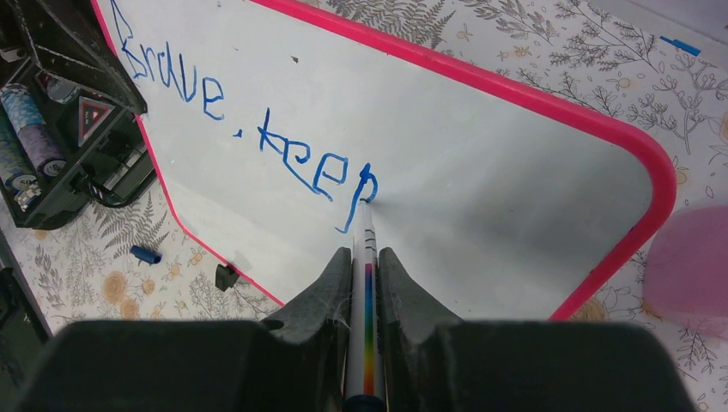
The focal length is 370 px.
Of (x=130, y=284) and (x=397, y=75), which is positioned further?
(x=130, y=284)

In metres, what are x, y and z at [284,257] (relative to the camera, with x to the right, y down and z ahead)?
(-0.068, 0.038, 0.302)

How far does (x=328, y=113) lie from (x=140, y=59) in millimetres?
171

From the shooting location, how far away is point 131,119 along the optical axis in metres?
0.459

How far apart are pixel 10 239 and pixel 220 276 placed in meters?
0.420

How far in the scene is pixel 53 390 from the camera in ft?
0.100

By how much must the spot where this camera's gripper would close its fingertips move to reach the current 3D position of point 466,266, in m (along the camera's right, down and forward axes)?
(0.050, 0.010, 0.035)

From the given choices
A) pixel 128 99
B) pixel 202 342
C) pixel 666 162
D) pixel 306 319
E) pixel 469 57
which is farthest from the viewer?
pixel 469 57

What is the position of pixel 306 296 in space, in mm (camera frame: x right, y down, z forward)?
(-16, 22, 95)

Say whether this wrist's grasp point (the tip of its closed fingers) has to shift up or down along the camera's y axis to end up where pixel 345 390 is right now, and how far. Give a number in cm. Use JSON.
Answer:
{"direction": "down", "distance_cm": 2.2}

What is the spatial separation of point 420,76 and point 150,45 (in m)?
0.199

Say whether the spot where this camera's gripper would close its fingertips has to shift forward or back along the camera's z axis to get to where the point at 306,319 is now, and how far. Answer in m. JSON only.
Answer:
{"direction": "back", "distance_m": 0.070}

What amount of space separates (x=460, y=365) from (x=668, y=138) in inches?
14.94

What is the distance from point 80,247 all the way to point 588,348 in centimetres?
62.5

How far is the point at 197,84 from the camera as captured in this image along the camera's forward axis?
234mm

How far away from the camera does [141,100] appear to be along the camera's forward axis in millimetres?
291

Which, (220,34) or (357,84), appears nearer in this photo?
(357,84)

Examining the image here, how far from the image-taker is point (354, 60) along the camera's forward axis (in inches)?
6.06

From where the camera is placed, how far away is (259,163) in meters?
0.243

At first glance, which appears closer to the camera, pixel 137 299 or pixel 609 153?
pixel 609 153

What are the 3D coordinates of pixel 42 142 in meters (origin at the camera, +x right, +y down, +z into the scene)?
(-0.413, -0.086, 0.465)

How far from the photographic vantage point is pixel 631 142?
0.367 feet

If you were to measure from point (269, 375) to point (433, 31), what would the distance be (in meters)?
0.424

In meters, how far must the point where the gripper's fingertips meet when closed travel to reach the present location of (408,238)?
0.053

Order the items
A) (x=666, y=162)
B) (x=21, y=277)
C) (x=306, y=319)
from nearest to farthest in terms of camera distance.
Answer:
(x=306, y=319) < (x=666, y=162) < (x=21, y=277)

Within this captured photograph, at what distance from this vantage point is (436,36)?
39.6 cm

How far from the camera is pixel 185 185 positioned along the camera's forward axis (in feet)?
1.107
